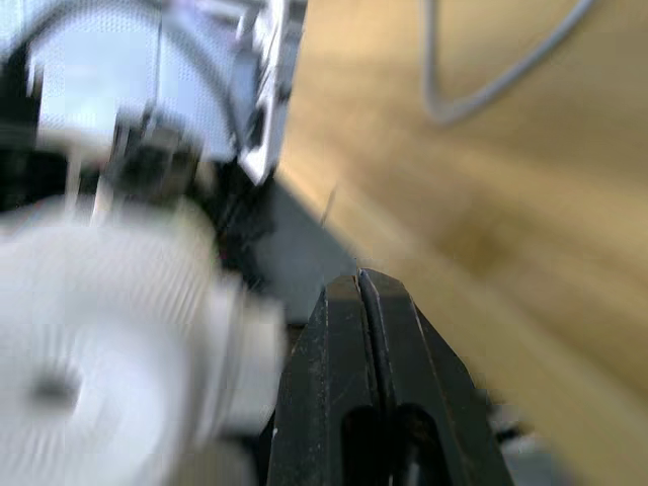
Which has the lower depth value, the point at (597, 278) or the point at (379, 311)? Use a full sentence.
=> In this photo, of the point at (597, 278) and the point at (379, 311), the one closer to the camera is the point at (379, 311).
Could you estimate how far the point at (449, 34) is from the camera, in cm? Round it. Use a full sentence.
=> The distance from the camera to the point at (449, 34) is 31 centimetres.
What depth would a depth sensor at the camera report for the point at (254, 85), in cm? Round it. Use a full sentence.
=> In camera coordinates, the point at (254, 85) has a depth of 92 centimetres.
